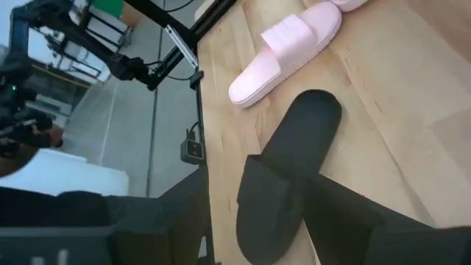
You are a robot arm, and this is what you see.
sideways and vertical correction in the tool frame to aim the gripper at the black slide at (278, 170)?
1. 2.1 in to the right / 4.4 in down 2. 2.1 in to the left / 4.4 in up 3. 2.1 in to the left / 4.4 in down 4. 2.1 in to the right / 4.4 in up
1. 2.1 in to the right / 4.4 in down

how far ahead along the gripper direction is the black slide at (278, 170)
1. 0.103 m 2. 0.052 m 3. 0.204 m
3. 0.204 m

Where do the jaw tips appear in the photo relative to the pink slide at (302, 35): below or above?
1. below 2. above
1. below

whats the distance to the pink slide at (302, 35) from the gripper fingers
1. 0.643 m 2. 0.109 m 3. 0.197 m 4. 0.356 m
4. 0.356 m

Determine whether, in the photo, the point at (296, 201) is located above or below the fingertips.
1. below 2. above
1. below

